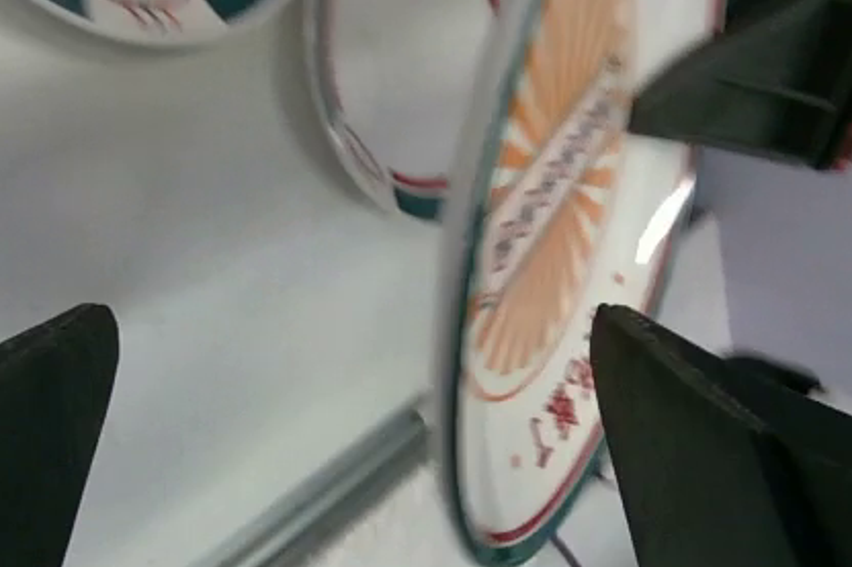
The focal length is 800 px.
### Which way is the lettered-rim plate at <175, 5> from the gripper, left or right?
Left

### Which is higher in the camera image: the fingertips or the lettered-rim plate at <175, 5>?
The lettered-rim plate at <175, 5>

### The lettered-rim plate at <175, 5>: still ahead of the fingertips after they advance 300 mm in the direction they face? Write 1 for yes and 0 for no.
0

